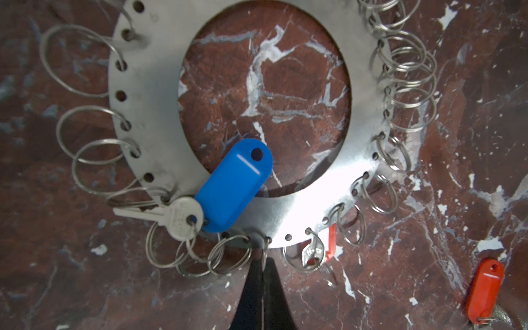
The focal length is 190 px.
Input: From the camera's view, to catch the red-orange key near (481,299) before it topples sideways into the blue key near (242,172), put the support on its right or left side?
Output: left
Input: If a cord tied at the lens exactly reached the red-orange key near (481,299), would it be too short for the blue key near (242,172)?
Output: no
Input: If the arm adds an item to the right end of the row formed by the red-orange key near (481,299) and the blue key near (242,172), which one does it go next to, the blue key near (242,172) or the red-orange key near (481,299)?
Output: the red-orange key
